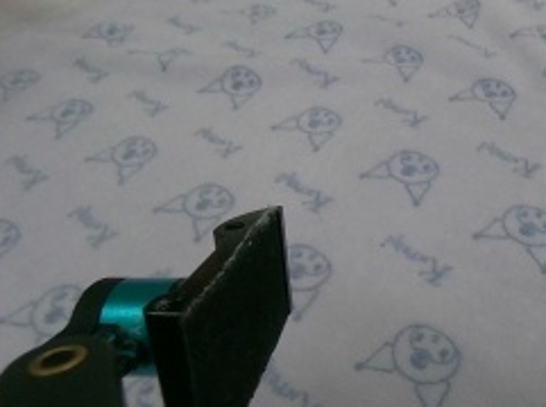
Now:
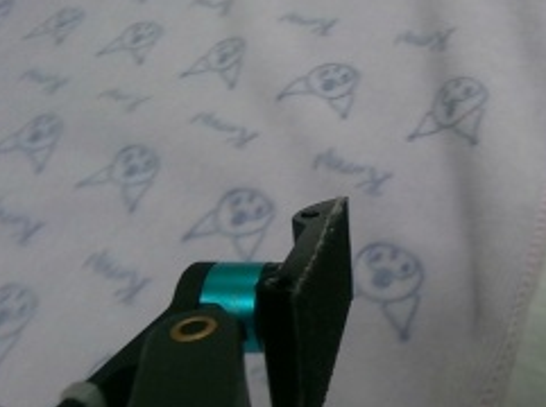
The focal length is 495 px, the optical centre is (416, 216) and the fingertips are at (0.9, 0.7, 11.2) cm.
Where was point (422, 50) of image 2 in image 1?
out of view
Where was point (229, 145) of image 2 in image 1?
[479, 55]
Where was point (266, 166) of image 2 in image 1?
[506, 70]
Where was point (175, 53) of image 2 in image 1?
[421, 3]
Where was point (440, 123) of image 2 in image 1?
out of view
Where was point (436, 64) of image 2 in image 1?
out of view
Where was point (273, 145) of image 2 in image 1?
[509, 60]
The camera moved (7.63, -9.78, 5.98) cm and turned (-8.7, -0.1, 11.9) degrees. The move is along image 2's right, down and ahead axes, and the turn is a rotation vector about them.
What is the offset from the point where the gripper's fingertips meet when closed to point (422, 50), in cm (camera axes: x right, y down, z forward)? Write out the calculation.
Same point in image 1: out of view, so can't triangulate
Depth by eye ~ 18.3 cm
Right of the camera = (x - centre x) * depth / focal length = (422 - 416) * 18.3 / 495 = 0.2 cm
Down from the camera = (y - centre y) * depth / focal length = (50 - 216) * 18.3 / 495 = -6.1 cm
From the fingertips = (right, down, depth) - fingertips = (0.2, -6.1, 18.3) - (0.9, 0.7, 11.2) = (-0.7, -6.8, 7.1) cm
Is that point where the fingertips would close? no
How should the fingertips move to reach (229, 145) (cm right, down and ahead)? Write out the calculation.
Same point in image 1: (479, 55)
Lens distortion: small
Without the rotation = (479, 55) rotated by (8.7, 0.1, -11.9) degrees = (439, -43)
Shift in x = 439 - 229 = 210 px
Pixels from centre = 439 - 416 = 23 px
Depth = (focal length * move right - pixels from centre * move ahead) / shift = (495 * 7.63 - 23 * 5.98) / 210 = (3776.85 - 137.54) / 210 = 3639.31 / 210 = 17.3 cm
Right of the camera = (x - centre x) * depth / focal length = (229 - 416) * 17.3 / 495 = -6.5 cm
Down from the camera = (y - centre y) * depth / focal length = (145 - 216) * 17.3 / 495 = -2.5 cm
From the fingertips = (right, down, depth) - fingertips = (-6.5, -2.5, 17.3) - (0.9, 0.7, 11.2) = (-7.4, -3.2, 6.1) cm
Is that point where the fingertips would close? no
